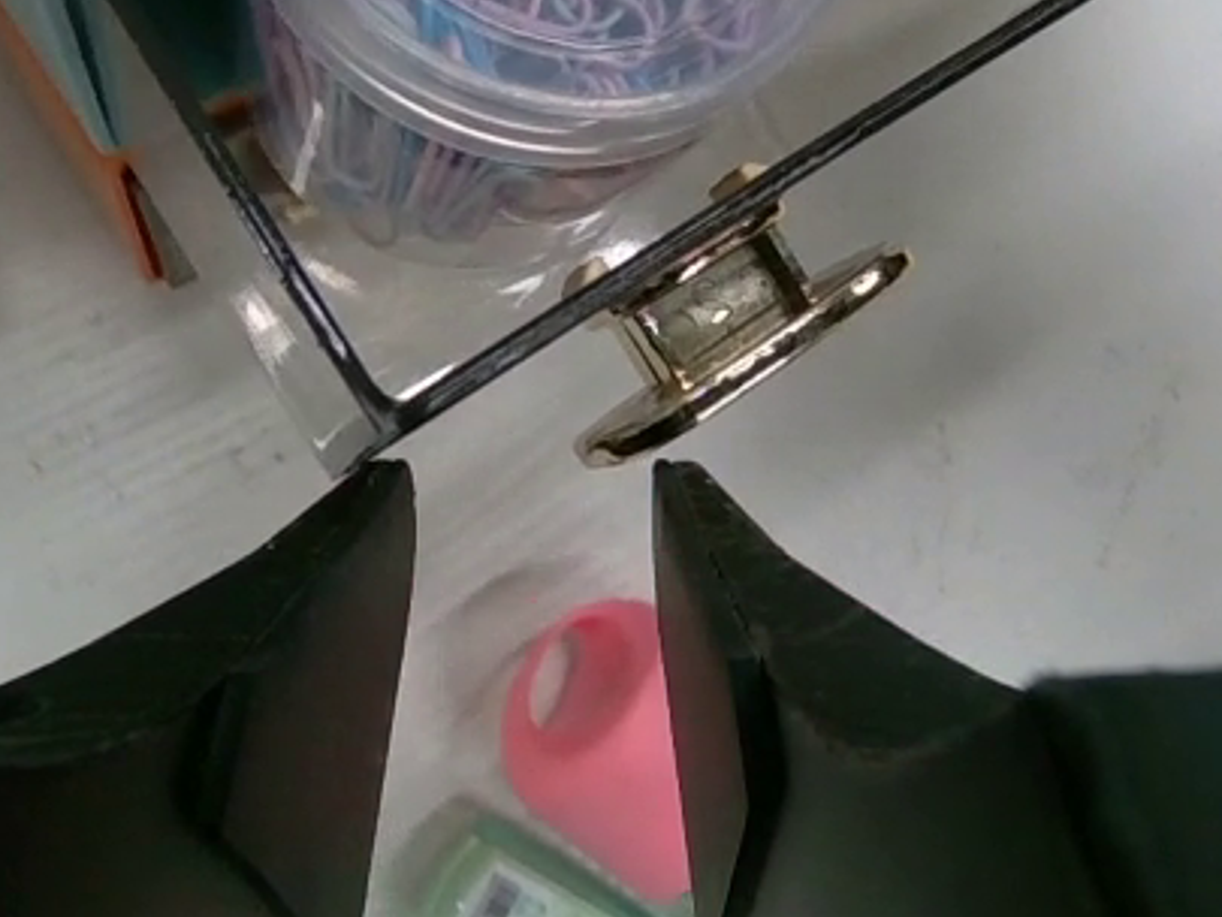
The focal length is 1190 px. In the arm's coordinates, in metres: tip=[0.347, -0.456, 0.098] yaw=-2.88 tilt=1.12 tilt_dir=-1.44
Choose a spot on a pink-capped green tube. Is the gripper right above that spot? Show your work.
Pink-capped green tube: pixel (623, 746)
Spot straight below the gripper: (428, 527)
Gap right in the picture: about 0.026 m
Gap up in the picture: about -0.038 m
Picture right, in the arm's axes = (cos(yaw), sin(yaw)) = (cos(-2.88), sin(-2.88)) = (-0.966, -0.259)
Picture up, in the arm's axes = (-sin(yaw), cos(yaw)) = (0.259, -0.966)
Move = gap right * picture right + gap up * picture up = 0.026 * (-0.966, -0.259) + (-0.038) * (0.259, -0.966) = (-0.035, 0.030) m
New position = tip + move = (0.347, -0.456) + (-0.035, 0.030) = (0.312, -0.426) m
Length of the move = sqrt((-0.035)^2 + 0.030^2) = 0.046 m
Lined up (within 0.02 m)? 0.046 >= 0.02, so no
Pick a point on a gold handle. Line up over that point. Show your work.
Gold handle: pixel (743, 324)
Spot straight below the gripper: (428, 527)
Gap right in the picture: about 0.016 m
Gap up in the picture: about 0.013 m
Picture right, in the arm's axes = (cos(yaw), sin(yaw)) = (cos(-2.88), sin(-2.88)) = (-0.966, -0.259)
Picture up, in the arm's axes = (-sin(yaw), cos(yaw)) = (0.259, -0.966)
Move = gap right * picture right + gap up * picture up = 0.016 * (-0.966, -0.259) + 0.013 * (0.259, -0.966) = (-0.012, -0.017) m
New position = tip + move = (0.347, -0.456) + (-0.012, -0.017) = (0.335, -0.473) m
Length of the move = sqrt((-0.012)^2 + (-0.017)^2) = 0.021 m
Lined up before moving (within 0.02 m)? 0.021 >= 0.02, so no
